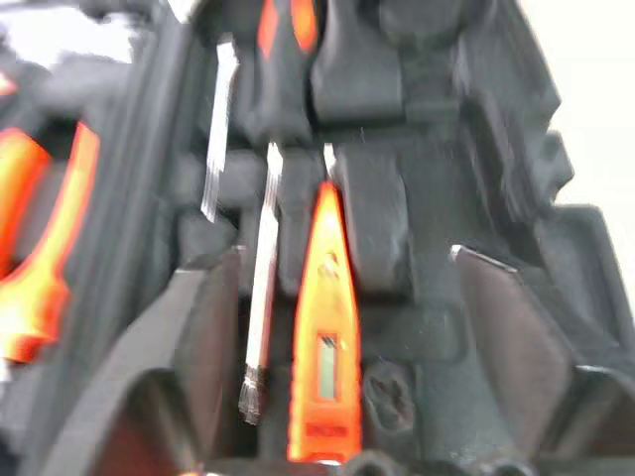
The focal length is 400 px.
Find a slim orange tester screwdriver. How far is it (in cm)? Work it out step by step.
Pixel: (325, 348)
Edge pixels: (296, 320), (357, 323)
Size in pixels = √((357 - 296)² + (323 - 320)²) = 61 px
Actual size ≈ 1.7 cm
Depth = focal length · actual size / size in pixels = 400 · 1.7 / 61 = 11.1 cm
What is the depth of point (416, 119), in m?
0.154
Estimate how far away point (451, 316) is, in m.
0.124
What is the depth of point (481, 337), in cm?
12.0
